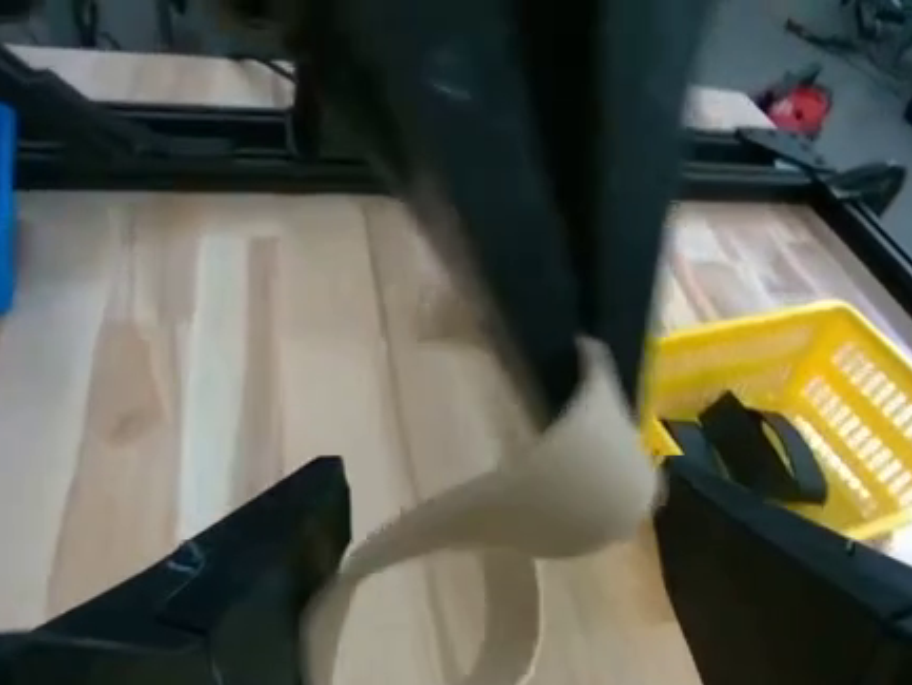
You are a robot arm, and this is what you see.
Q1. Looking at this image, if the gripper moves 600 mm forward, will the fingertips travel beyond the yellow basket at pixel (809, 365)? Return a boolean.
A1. True

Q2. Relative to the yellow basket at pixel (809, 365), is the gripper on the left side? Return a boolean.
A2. True

